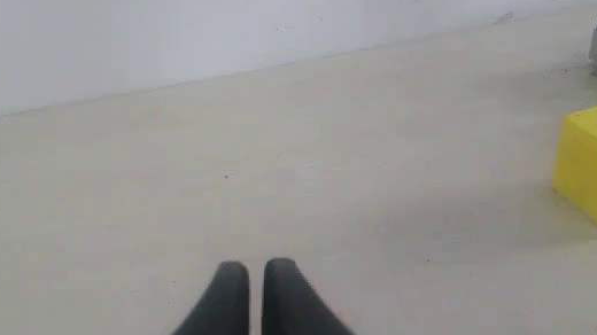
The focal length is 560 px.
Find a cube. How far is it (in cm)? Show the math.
Position in the image: (591, 156)
Edges: (589, 109), (589, 215)
Apparent span = 215 − 109 = 106 px
Real span ≈ 7.0 cm
Distance = focal length × real span ÷ apparent span = 560 × 7.0 ÷ 106 = 37.0 cm
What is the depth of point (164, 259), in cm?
40.0
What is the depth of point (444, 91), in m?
0.565
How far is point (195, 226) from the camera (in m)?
0.429
